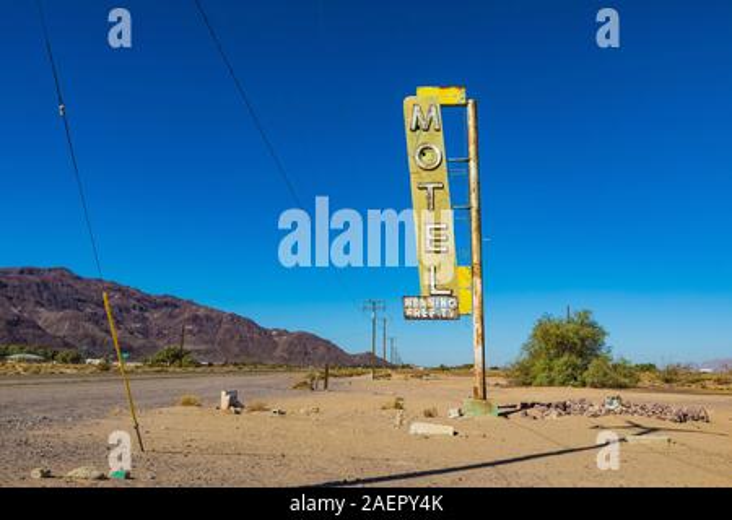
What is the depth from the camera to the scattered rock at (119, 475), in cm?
940.2
